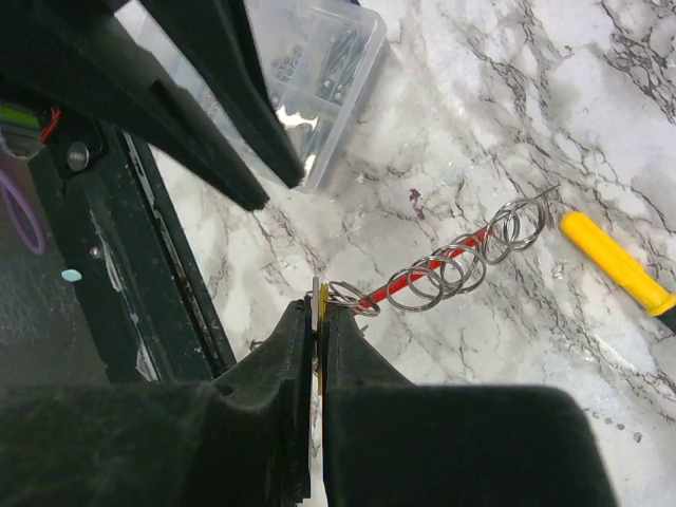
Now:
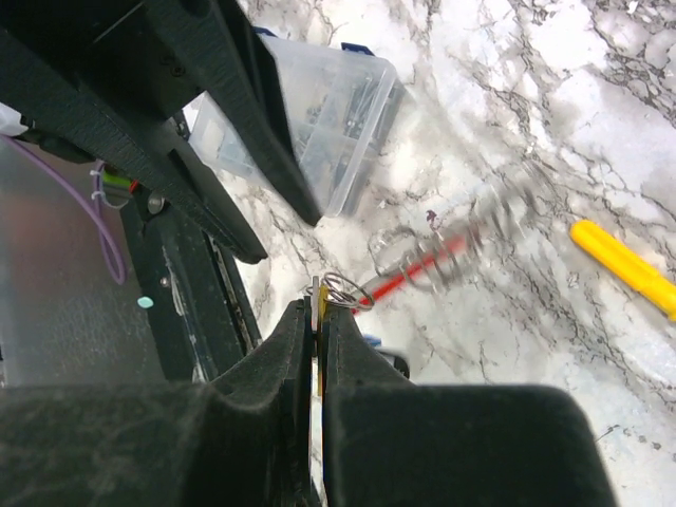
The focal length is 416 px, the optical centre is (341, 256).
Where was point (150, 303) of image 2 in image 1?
[78, 276]
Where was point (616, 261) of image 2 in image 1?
[605, 256]
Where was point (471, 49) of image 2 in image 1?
[467, 9]
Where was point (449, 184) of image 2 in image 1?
[436, 162]
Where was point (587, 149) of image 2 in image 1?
[583, 136]
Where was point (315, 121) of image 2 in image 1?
[283, 77]
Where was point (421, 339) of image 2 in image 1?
[400, 324]
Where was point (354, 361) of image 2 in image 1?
on the gripper
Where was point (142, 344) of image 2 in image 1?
[69, 323]
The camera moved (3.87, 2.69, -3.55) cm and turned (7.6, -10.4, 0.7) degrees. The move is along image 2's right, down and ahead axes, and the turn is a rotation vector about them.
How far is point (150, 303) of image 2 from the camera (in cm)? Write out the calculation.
Match in image 1: (78, 276)
Lens distortion: small
With the camera's turn undone = (78, 276) rotated by (-7.6, 10.4, -0.7) degrees = (171, 330)
Shift in y = 330 - 303 = 27 px
Pixels from centre = 330 - 256 = 74 px
Depth = (focal length × move down - pixels from centre × move ahead) / shift = (416 × 2.69 - 74 × (-3.55)) / 27 = (1119.04 - (-262.7)) / 27 = 1381.74 / 27 = 51.2 cm
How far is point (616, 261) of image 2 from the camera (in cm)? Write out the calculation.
Match in image 1: (605, 256)
Lens distortion: small
With the camera's turn undone = (605, 256) rotated by (-7.6, 10.4, -0.7) degrees = (730, 312)
Shift in x = 730 - 616 = 114 px
Pixels from centre = 730 - 341 = 389 px
Depth = (focal length × move right - pixels from centre × move ahead) / shift = (416 × 3.87 - 389 × (-3.55)) / 114 = (1609.92 - (-1380.95)) / 114 = 2990.87 / 114 = 26.2 cm
